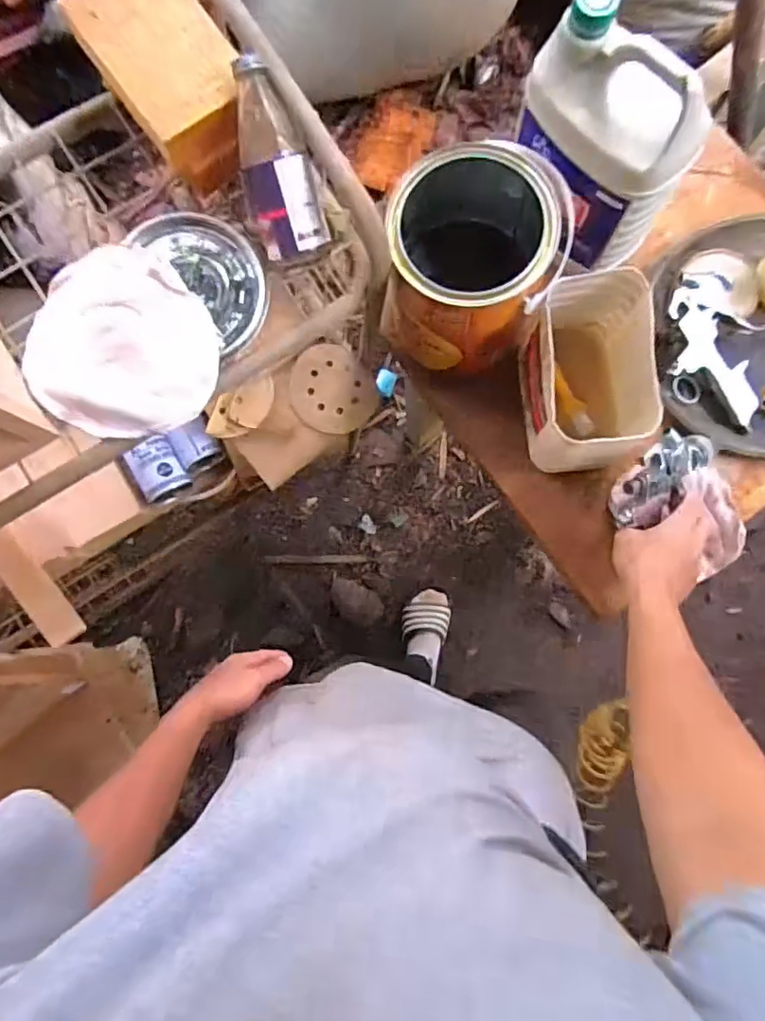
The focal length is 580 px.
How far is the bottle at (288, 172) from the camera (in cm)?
54.6
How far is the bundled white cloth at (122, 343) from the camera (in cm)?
56.2
